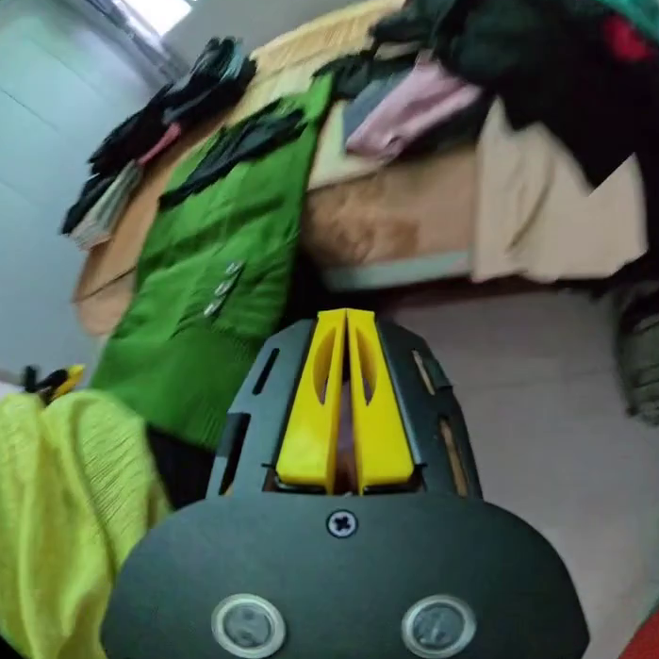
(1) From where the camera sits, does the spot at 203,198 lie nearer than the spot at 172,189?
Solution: Yes
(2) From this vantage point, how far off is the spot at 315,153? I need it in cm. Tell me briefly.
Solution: The depth is 39.7 centimeters.
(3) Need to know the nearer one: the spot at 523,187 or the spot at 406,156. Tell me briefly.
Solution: The spot at 523,187.
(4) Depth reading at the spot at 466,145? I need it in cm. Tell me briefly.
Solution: Roughly 26.0 centimeters.
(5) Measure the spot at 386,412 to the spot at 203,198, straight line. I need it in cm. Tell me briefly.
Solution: Looks like 62.0 centimeters.
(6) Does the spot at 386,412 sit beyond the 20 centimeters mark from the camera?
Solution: No
